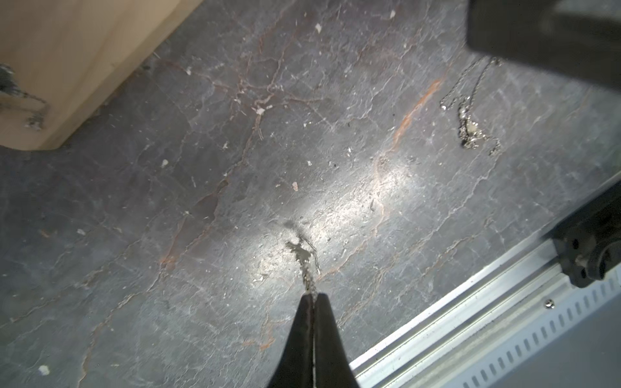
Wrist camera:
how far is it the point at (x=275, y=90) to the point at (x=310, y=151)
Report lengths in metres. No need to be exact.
Estimated: 0.04 m.

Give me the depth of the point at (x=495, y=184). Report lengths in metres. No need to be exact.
0.19 m or so.

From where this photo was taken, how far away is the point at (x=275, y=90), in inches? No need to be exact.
Roughly 6 in from the viewpoint.

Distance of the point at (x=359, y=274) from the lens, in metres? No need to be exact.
The point at (x=359, y=274) sits about 0.18 m away.

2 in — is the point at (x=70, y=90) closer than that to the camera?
no

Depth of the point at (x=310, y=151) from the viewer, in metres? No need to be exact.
Estimated at 0.16 m.

